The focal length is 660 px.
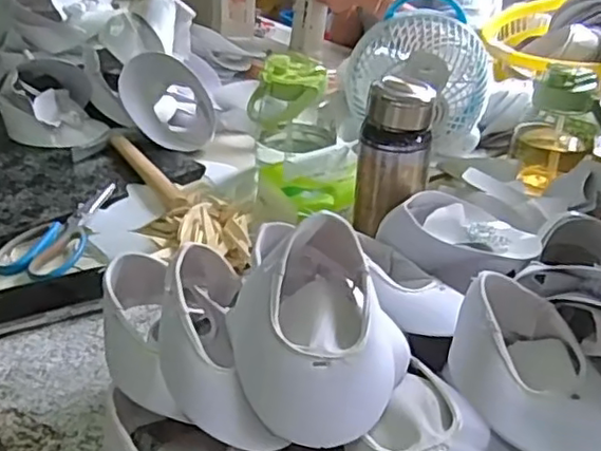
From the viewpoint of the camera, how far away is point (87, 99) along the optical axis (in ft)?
3.492

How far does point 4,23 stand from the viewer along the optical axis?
1.088 meters

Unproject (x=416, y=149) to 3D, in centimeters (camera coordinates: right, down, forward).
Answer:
(12.0, -7.8, 68.3)

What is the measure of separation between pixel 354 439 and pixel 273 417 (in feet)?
0.202

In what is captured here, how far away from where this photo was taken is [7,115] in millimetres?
1019

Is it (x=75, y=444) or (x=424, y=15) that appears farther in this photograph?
(x=424, y=15)

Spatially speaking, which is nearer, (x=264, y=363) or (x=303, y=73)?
(x=264, y=363)

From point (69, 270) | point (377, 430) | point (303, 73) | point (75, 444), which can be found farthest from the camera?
point (303, 73)

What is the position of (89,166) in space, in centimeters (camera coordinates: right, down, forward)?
(-30.1, -8.4, 94.6)

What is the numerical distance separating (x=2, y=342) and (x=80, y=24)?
1.942 feet

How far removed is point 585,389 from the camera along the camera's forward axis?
489 millimetres

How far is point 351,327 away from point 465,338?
0.289 ft

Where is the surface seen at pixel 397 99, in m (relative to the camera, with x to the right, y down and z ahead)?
(0.099, -0.127, 0.671)

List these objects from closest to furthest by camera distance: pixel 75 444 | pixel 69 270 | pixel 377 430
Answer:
pixel 377 430
pixel 75 444
pixel 69 270

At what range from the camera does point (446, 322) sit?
56.5 centimetres

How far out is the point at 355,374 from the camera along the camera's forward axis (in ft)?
1.590

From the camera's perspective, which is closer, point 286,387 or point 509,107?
point 286,387

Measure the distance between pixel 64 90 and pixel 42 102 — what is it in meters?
0.051

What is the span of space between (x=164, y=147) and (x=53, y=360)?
461mm

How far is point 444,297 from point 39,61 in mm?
773

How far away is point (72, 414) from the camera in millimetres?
560

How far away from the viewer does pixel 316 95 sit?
868mm

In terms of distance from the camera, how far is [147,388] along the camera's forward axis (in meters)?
0.506
